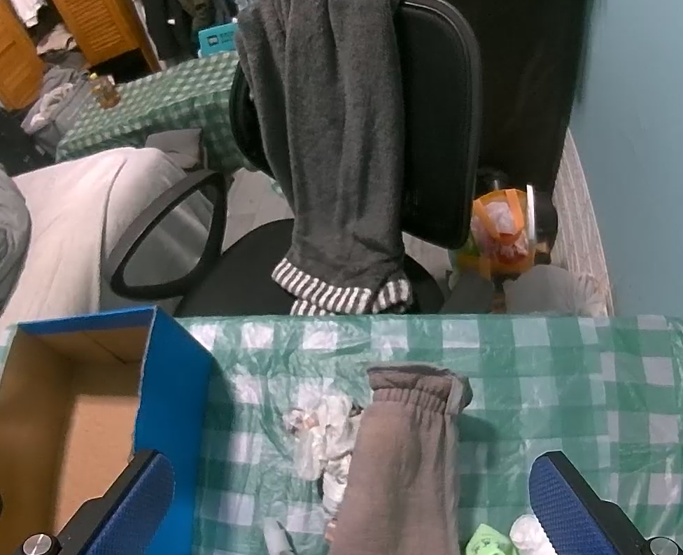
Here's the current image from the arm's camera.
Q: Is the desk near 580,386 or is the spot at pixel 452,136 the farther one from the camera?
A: the spot at pixel 452,136
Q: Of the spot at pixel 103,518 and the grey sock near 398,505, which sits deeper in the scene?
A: the grey sock near 398,505
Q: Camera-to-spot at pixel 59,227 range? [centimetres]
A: 110.0 centimetres
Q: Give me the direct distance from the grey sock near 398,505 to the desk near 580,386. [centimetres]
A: 20.8 centimetres
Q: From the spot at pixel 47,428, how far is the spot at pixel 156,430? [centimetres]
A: 22.8 centimetres
